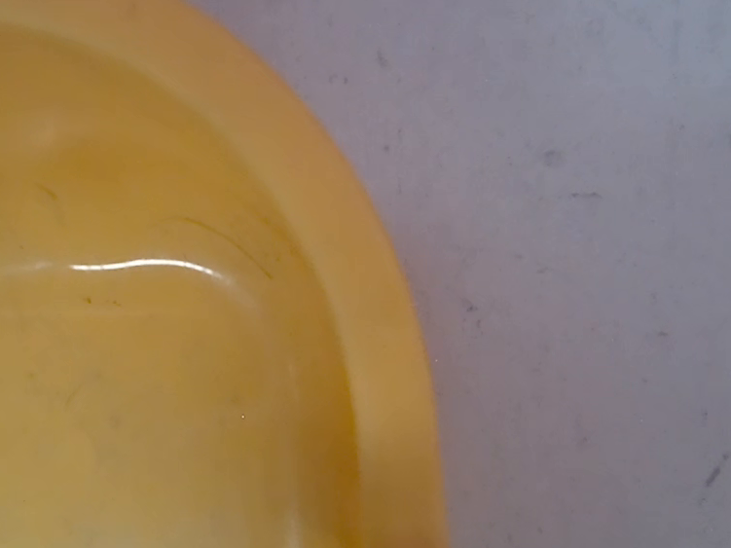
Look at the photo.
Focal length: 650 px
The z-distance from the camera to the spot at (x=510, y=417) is 132 mm.
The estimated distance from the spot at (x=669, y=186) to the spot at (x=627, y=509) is 60 mm.
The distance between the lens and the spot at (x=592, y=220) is 136 mm.
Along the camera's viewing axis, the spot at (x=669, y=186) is 136 mm out.
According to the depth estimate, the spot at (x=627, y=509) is 130 mm from the camera.
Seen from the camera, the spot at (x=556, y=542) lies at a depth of 130 mm.
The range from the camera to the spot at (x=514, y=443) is 132 mm.
